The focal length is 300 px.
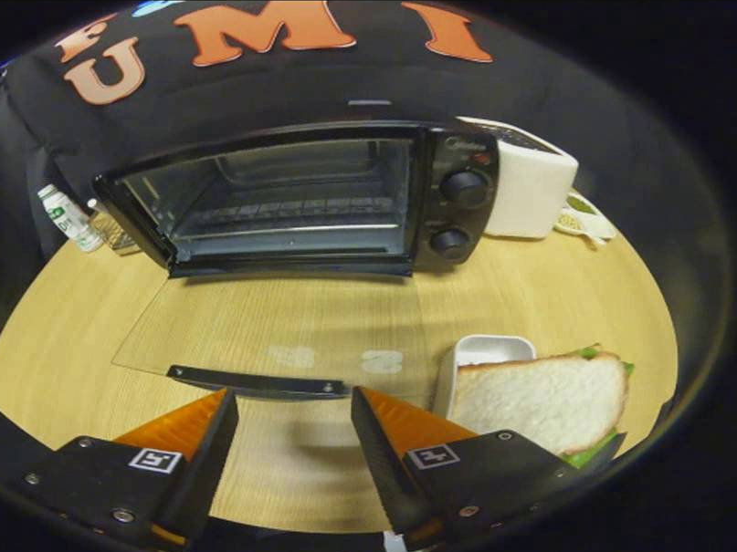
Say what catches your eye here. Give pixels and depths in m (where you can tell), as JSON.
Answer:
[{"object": "dark door handle", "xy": [257, 382]}, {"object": "wooden table", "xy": [66, 335], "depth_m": 0.305}, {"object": "sandwich", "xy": [540, 399]}, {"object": "toaster oven", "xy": [303, 197]}, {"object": "small white dish", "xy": [490, 349], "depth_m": 0.250}, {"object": "white box-shaped appliance", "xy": [528, 189], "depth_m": 0.318}]

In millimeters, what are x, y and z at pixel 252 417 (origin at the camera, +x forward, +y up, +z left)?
(245, -159, 106)

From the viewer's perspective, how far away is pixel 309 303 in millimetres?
340

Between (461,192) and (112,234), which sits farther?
(112,234)

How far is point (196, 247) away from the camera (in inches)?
14.40

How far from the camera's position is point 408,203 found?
0.253 metres

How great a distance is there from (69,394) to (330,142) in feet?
1.670

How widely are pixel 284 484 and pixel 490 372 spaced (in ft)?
0.684

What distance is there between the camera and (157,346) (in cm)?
30.0

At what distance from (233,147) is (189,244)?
0.229 meters

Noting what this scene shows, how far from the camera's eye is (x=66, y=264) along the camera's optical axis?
1.492 ft

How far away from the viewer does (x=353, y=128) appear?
19.2 centimetres

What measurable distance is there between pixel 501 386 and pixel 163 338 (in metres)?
0.383

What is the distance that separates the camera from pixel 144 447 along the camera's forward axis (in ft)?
0.208

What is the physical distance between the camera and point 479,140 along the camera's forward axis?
0.618 ft

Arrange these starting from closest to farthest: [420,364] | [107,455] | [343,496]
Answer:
[107,455] < [343,496] < [420,364]

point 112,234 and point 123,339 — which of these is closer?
point 123,339

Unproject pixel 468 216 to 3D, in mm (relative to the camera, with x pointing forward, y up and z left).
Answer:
(257, 61, -93)
